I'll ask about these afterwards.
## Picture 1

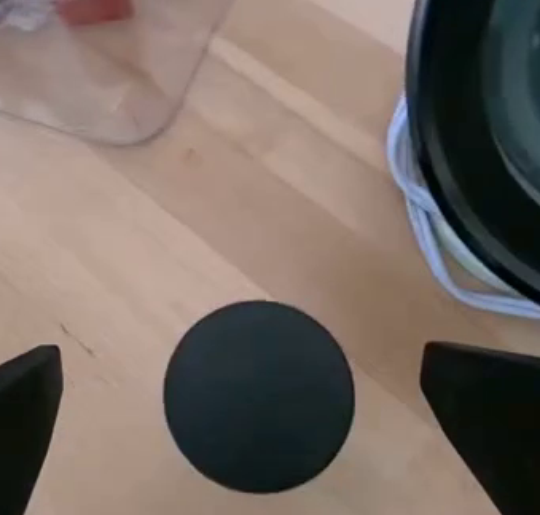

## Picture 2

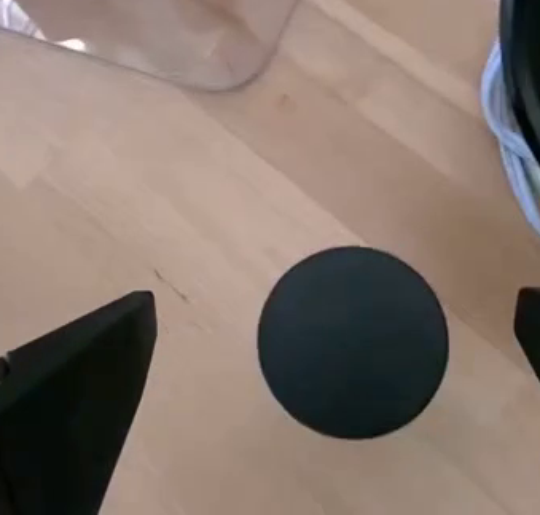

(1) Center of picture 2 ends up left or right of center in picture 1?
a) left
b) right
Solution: a
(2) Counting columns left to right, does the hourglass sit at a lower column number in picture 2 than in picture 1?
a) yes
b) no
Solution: b
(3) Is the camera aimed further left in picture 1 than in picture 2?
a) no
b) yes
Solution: a
